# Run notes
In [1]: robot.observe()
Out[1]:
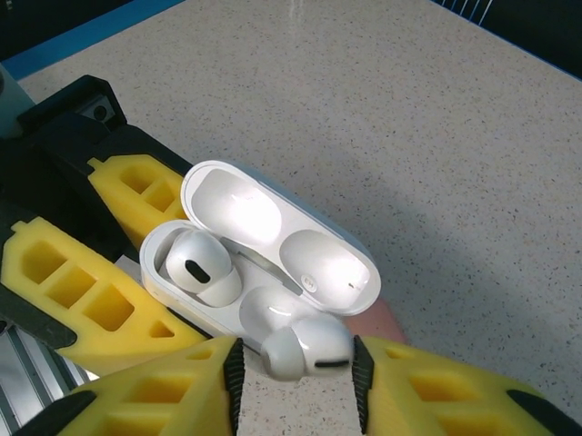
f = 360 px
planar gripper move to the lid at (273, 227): left by 0.007 meters and up by 0.027 meters
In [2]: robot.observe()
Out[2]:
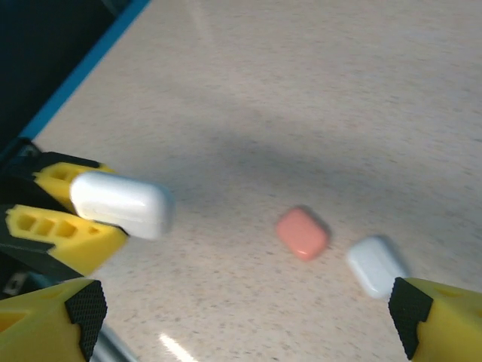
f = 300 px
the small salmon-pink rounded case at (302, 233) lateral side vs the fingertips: right
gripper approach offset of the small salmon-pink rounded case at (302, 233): 0.203 meters
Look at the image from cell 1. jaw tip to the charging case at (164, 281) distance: 0.040 meters
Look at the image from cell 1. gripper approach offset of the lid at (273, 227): 0.020 meters
